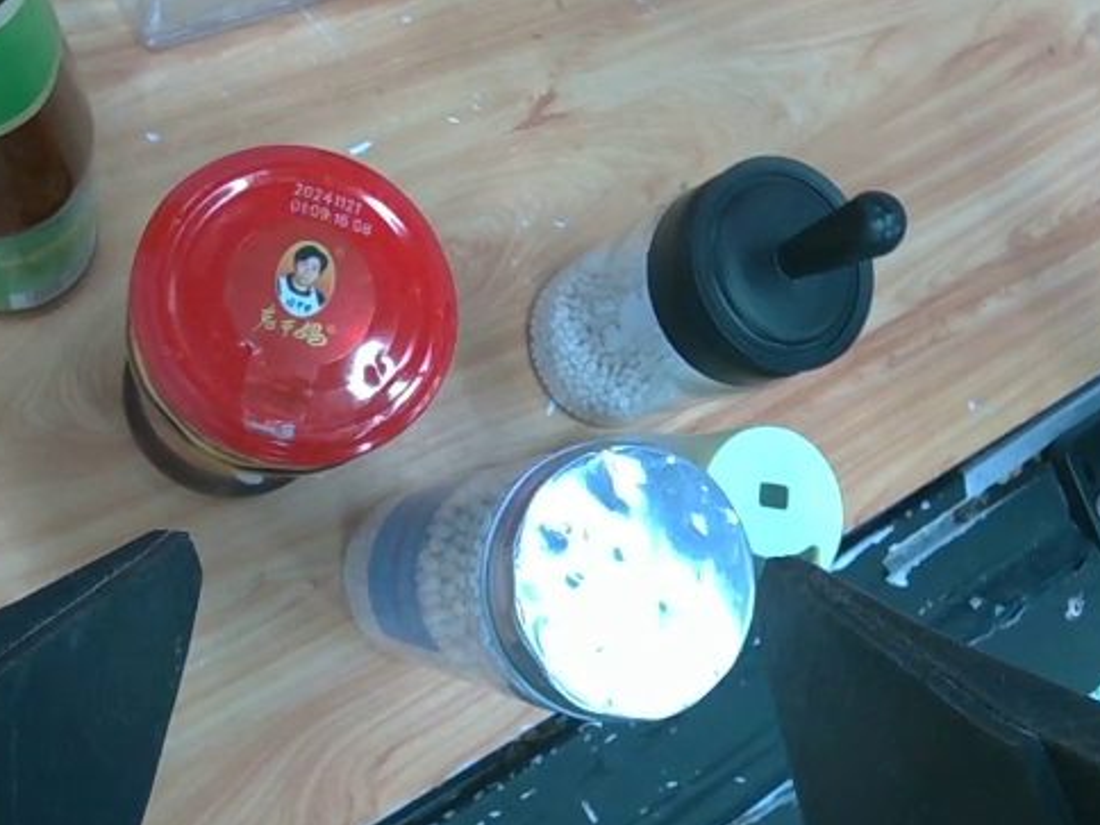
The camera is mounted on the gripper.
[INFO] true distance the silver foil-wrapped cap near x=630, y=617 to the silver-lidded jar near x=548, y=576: 19 millimetres
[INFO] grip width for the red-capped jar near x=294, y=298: 65 millimetres
